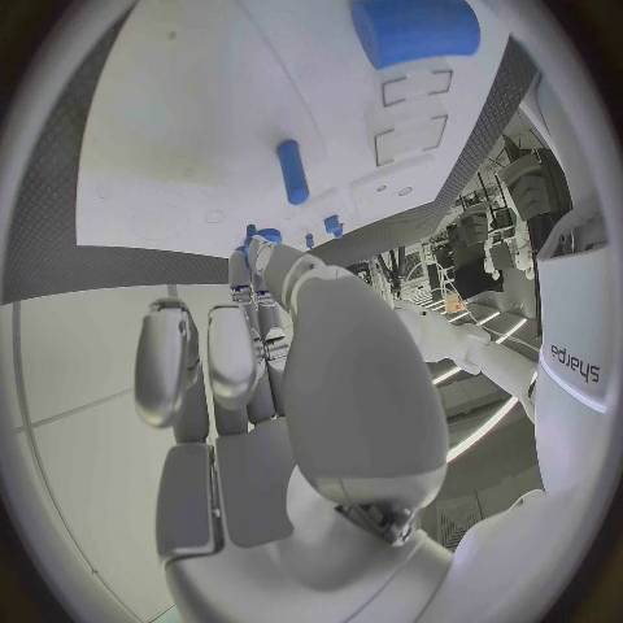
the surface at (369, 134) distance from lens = 11 cm
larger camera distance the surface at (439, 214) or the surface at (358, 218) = The surface at (439, 214)
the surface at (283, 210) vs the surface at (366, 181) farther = The surface at (283, 210)
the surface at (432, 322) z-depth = 36 cm
